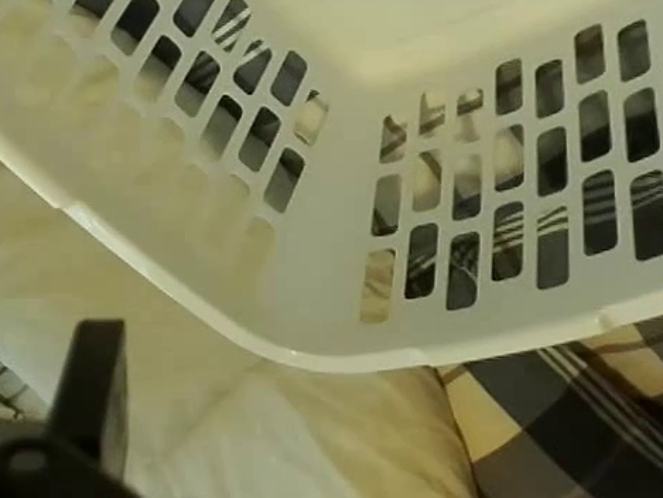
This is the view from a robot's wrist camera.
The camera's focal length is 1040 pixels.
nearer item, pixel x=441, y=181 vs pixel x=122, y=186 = pixel x=122, y=186
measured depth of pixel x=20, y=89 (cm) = 63.3
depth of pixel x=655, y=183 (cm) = 66.9
